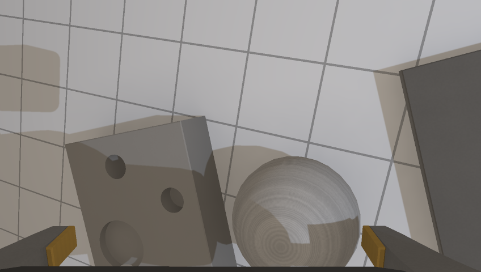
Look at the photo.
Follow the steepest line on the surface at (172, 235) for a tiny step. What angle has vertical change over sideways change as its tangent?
0 degrees
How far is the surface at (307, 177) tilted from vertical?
27 degrees
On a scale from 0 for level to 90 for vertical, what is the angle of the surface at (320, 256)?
35 degrees
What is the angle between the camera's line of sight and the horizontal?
69 degrees
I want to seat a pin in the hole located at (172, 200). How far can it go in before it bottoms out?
1 cm
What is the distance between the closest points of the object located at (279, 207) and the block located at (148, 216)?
2 cm
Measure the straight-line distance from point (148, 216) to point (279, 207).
8 cm
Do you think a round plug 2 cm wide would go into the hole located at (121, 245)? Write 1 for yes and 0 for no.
1
